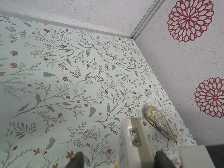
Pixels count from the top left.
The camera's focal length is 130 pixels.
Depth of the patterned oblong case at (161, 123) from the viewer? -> 47.2 centimeters
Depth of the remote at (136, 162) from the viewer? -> 7.8 centimeters
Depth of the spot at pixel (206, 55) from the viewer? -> 56.0 centimeters
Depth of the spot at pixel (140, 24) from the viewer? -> 78.3 centimeters
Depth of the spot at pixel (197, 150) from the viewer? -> 9.5 centimeters
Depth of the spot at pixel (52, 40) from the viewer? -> 46.3 centimeters
